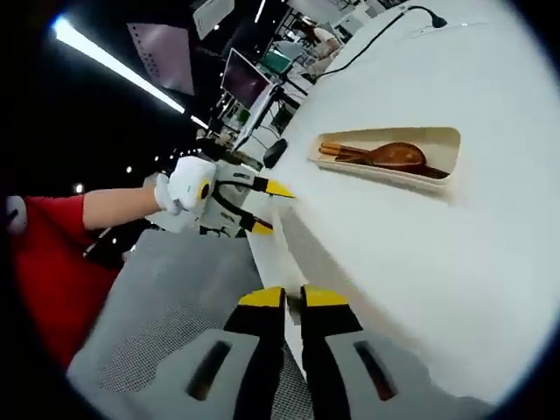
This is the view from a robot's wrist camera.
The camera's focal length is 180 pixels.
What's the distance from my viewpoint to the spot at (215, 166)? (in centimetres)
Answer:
approx. 25.0cm
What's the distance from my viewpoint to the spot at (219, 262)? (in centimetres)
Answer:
approx. 34.9cm
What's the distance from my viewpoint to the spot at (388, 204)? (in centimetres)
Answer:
approx. 15.4cm
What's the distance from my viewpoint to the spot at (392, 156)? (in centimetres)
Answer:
approx. 15.0cm
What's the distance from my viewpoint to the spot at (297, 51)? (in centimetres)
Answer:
approx. 248.7cm
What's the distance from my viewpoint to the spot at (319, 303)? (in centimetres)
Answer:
approx. 8.6cm
